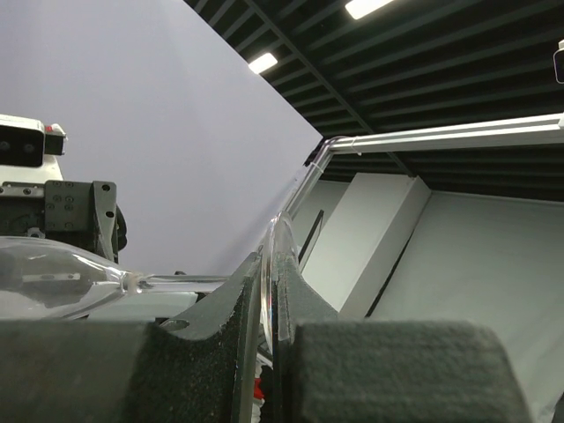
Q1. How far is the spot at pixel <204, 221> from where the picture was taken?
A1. 0.89 m

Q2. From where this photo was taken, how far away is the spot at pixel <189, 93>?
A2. 0.84 m

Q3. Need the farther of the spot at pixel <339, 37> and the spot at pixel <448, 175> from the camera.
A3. the spot at pixel <448, 175>

